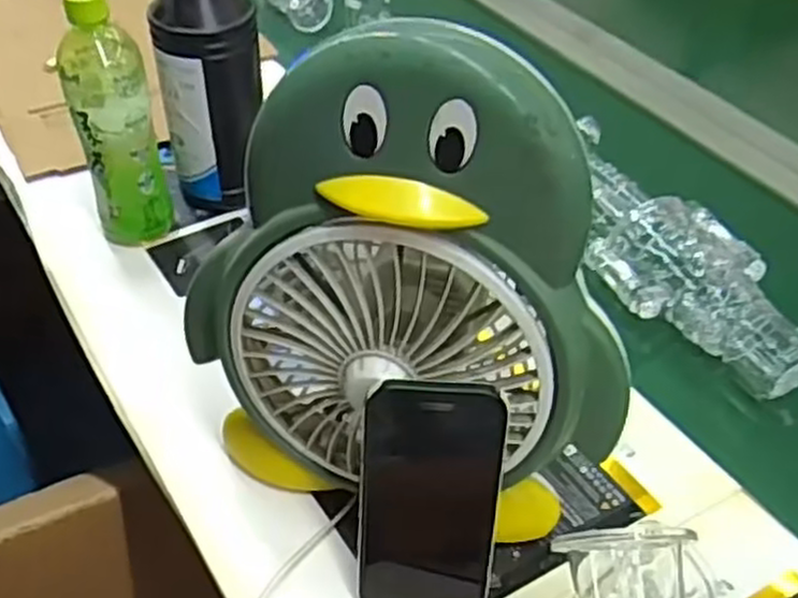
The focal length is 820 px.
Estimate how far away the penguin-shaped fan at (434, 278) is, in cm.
45.9
